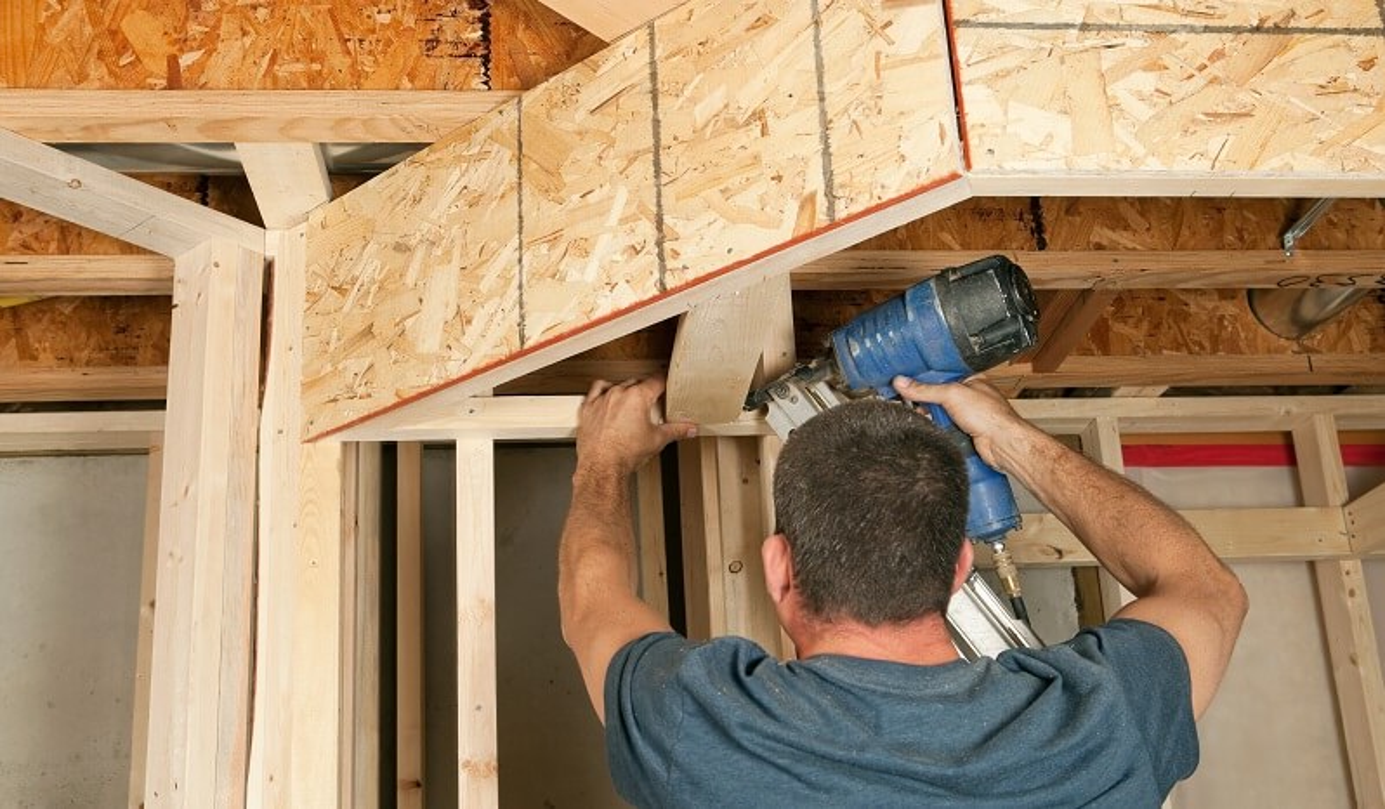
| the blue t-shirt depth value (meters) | 1.51 |
